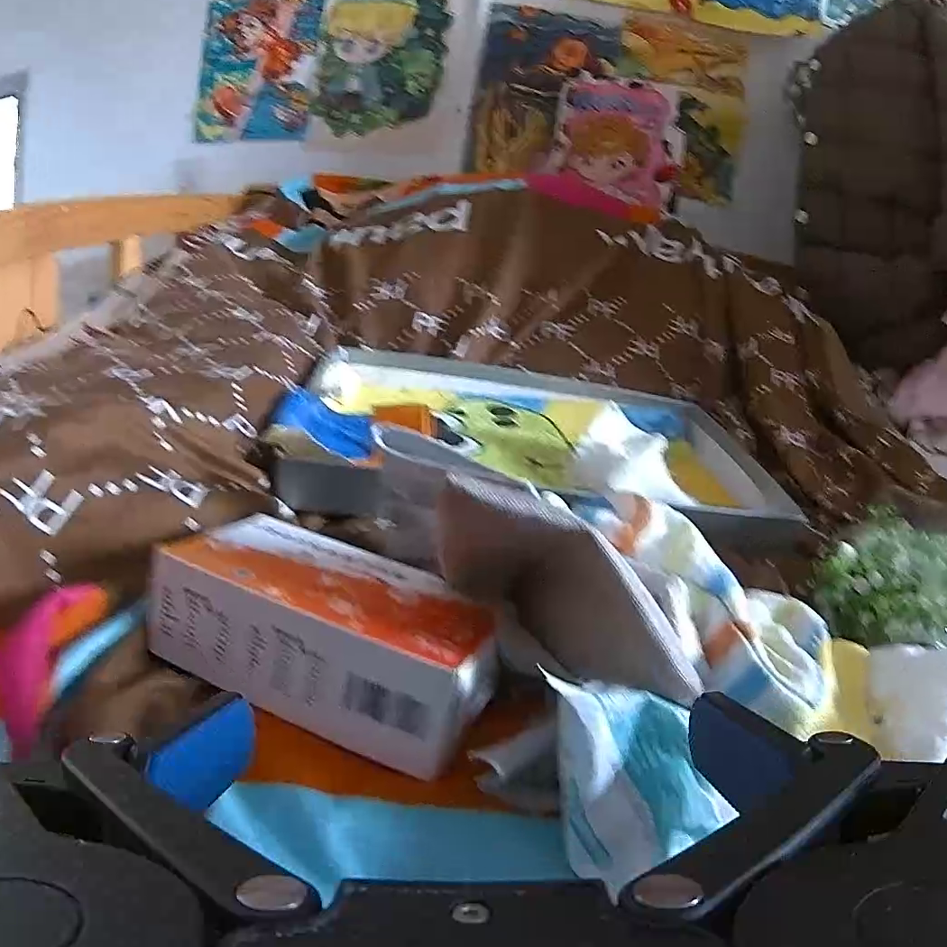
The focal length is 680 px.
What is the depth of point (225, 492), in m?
0.348
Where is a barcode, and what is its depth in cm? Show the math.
Pixel: (387, 703)
Endpoints: (344, 689), (426, 721)
Size in the image = √((426 - 344)² + (721 - 689)²) = 88 px
True size ≈ 3.0 cm
Distance from the camera = focal length · true size / size in the image = 680 · 3.0 / 88 = 23.2 cm
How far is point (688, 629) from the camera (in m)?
0.242
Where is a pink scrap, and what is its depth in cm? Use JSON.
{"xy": [32, 654], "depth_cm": 19.4}
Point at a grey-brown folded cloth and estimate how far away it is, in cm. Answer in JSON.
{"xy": [554, 590], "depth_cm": 23.8}
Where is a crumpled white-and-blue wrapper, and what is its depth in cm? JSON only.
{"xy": [627, 772], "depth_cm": 19.7}
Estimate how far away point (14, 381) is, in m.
0.369
